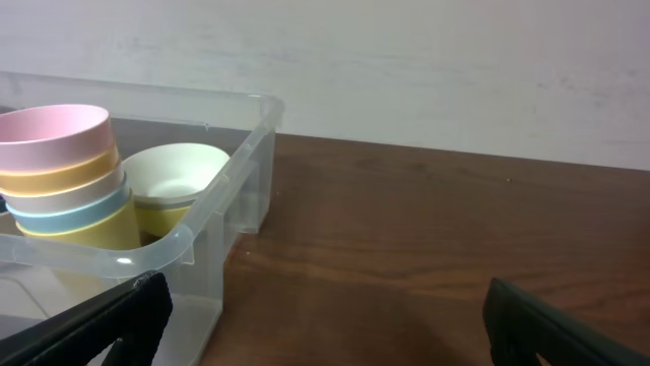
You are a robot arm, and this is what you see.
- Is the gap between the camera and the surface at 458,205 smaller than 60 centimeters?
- Yes.
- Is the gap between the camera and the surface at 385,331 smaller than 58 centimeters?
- Yes.
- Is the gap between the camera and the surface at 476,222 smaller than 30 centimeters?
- No.
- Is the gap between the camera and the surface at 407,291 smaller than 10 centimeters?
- No.
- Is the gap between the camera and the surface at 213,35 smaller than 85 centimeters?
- Yes.
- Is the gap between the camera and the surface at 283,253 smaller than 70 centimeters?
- Yes.
